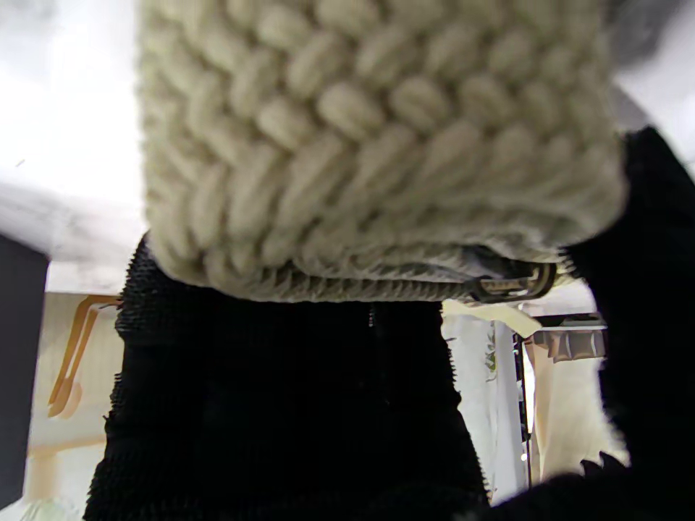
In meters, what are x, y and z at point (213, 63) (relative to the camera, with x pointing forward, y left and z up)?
(0.051, 0.018, 0.026)

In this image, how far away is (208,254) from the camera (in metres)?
0.061

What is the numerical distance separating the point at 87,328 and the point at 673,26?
619 millimetres

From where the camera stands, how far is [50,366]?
18.68 inches

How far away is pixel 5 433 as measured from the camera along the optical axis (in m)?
0.201

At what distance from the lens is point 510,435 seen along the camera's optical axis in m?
1.637

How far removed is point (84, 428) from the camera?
1.592 feet

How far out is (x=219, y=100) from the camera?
0.171ft

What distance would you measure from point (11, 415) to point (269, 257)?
0.788 feet

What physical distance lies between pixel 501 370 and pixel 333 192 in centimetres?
156.5

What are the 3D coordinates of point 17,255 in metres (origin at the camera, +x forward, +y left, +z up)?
(0.210, 0.183, 0.003)

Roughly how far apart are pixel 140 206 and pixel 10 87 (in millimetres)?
82

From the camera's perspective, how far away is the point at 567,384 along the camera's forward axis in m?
2.227

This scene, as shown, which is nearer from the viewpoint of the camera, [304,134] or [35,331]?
[304,134]

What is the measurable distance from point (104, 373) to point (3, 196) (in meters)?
0.457

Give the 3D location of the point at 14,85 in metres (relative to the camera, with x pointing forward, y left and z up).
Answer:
(0.087, 0.076, 0.040)

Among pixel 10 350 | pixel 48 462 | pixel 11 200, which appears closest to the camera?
pixel 11 200

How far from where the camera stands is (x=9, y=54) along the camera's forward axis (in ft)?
0.254

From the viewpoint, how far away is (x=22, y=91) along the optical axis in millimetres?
89

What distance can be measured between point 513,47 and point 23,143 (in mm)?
130

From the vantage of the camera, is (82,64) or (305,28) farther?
(82,64)

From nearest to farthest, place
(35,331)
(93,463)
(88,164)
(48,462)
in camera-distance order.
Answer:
(88,164)
(35,331)
(48,462)
(93,463)

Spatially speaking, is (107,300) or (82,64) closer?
(82,64)
